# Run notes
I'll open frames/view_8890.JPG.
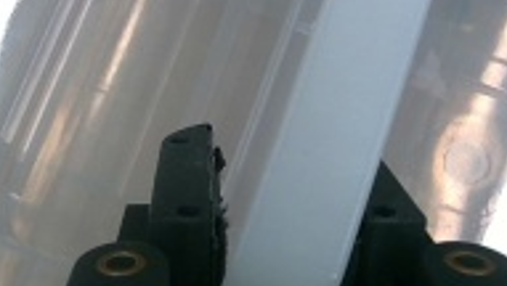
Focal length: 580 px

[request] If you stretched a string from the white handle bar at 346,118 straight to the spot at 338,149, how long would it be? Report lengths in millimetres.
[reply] 5 mm
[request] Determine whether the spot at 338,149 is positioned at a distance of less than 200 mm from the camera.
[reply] yes
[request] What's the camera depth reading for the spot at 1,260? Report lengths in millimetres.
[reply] 278 mm
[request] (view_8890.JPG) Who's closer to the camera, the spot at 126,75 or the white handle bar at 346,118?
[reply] the white handle bar at 346,118
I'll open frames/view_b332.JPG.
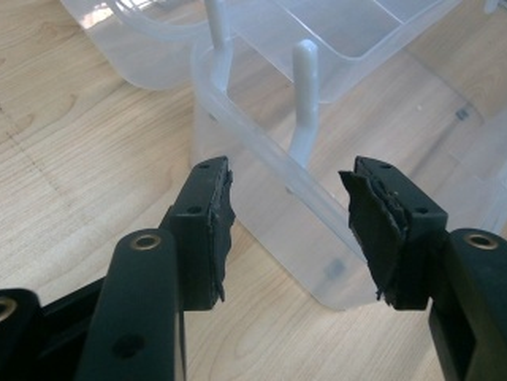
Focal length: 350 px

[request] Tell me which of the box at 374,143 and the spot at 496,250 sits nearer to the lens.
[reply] the spot at 496,250
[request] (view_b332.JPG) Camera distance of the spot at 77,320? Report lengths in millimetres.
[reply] 70 mm
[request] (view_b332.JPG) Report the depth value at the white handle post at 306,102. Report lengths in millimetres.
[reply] 152 mm
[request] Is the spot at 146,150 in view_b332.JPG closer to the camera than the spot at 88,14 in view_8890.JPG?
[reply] yes
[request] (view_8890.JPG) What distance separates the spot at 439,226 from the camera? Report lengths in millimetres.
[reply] 291 mm
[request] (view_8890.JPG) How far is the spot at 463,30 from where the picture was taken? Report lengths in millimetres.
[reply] 318 mm
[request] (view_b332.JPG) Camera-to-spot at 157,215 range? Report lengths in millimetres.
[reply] 246 mm
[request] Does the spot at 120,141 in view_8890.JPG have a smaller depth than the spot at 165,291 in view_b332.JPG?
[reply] no
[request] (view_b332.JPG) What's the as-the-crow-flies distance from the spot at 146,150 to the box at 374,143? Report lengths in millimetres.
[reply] 206 mm
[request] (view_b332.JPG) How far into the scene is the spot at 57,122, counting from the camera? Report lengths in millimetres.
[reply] 260 mm
